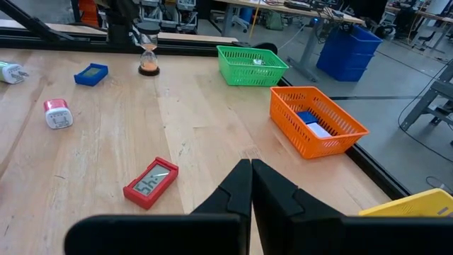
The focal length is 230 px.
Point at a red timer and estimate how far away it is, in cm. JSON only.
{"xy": [148, 186], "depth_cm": 27.1}
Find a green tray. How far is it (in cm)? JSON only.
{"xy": [243, 74], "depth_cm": 51.6}
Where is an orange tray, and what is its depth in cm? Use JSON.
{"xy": [294, 99], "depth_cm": 46.5}
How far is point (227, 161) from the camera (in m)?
0.34
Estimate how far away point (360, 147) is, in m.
0.40
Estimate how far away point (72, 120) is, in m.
0.34
